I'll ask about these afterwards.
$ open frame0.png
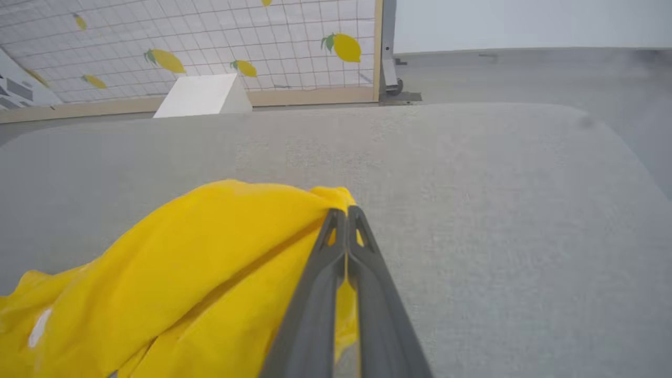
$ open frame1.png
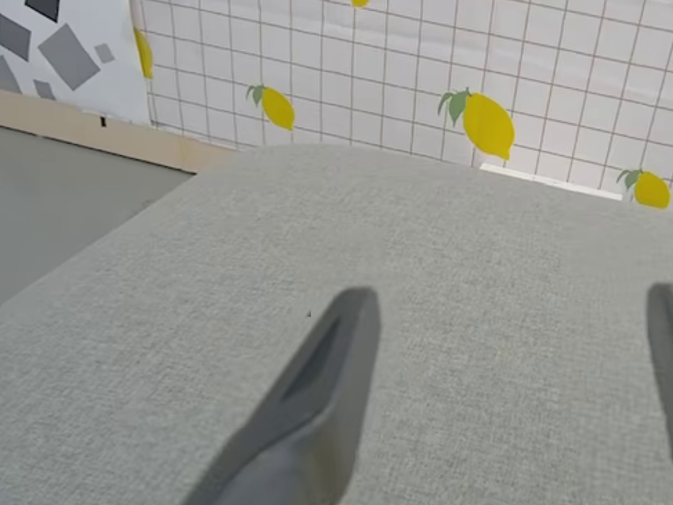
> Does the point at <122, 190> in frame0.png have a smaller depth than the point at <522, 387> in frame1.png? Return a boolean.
False
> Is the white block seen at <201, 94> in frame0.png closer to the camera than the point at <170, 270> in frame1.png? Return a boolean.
False
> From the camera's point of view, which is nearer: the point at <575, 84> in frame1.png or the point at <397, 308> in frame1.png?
The point at <397, 308> in frame1.png.
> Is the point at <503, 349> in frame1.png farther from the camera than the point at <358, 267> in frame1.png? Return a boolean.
False
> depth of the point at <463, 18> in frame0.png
33.5 in.
